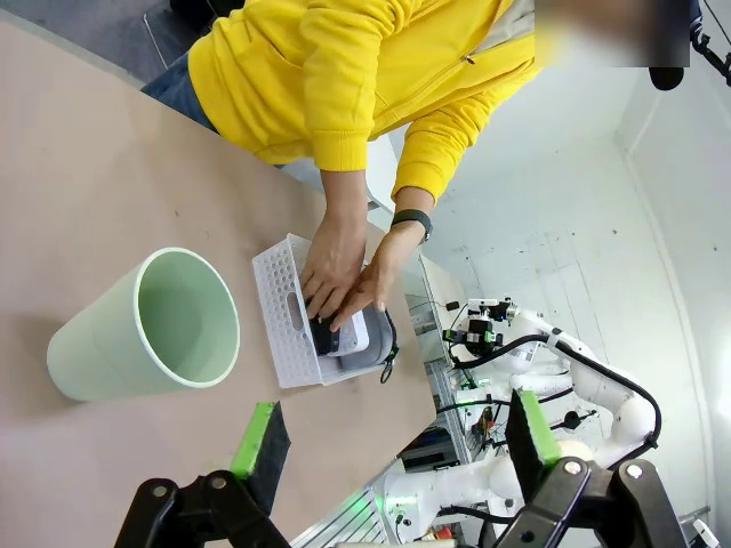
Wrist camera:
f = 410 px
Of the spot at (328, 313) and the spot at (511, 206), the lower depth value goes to the spot at (328, 313).
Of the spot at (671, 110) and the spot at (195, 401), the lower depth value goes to the spot at (195, 401).
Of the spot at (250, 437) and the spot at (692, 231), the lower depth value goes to the spot at (250, 437).
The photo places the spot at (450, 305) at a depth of 2.20 metres.
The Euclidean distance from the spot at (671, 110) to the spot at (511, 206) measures 1.69 metres.
